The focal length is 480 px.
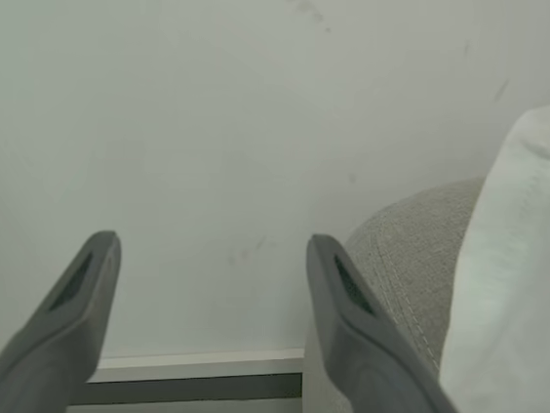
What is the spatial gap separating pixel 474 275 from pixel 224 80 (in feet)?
0.974

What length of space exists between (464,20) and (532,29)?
0.180 feet

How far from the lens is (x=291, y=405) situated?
21.59 inches

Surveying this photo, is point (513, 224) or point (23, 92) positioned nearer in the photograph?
point (513, 224)

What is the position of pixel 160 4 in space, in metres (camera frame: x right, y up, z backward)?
(-0.090, 0.158, -0.371)

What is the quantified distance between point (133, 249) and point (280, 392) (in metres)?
0.243

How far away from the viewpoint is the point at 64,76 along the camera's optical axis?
15.37 inches

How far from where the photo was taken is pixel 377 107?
0.418m

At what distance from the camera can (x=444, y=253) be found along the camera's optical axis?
244 mm

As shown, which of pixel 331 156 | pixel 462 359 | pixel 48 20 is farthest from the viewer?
pixel 331 156

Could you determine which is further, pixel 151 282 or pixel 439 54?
pixel 151 282

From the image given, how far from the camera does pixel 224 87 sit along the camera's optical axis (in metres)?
0.403

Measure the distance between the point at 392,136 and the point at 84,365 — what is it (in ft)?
1.251

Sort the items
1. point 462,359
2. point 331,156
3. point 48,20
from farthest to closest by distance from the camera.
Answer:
1. point 331,156
2. point 48,20
3. point 462,359

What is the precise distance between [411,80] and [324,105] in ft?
0.236

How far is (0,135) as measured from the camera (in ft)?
1.339

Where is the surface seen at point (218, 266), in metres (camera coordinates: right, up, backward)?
(-0.058, -0.060, -0.482)

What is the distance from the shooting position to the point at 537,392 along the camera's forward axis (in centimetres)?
12.5

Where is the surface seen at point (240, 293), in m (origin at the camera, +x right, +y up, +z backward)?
(-0.037, -0.091, -0.499)

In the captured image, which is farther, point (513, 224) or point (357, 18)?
point (357, 18)

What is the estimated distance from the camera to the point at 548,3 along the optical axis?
1.273 feet

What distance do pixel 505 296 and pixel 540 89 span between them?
33.6 centimetres

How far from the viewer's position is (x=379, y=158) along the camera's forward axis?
439mm
